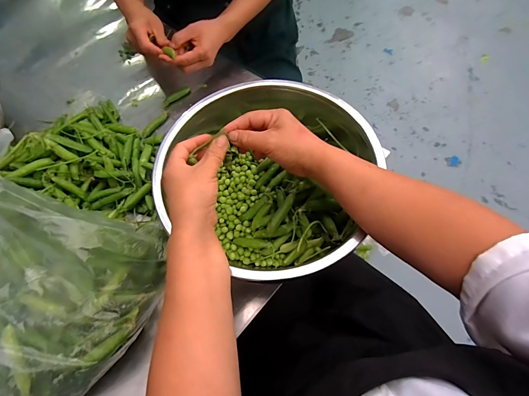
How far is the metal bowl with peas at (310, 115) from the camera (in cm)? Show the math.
Opposite edges: (153, 167), (386, 166)
True span ~ 36.3 cm
Apparent span = sqrt((386 - 153)**2 + (167 - 166)**2) = 233 px
Focal length ~ 310 px
Distance = focal length * true span / apparent span = 310 * 36.3 / 233 = 48.3 cm
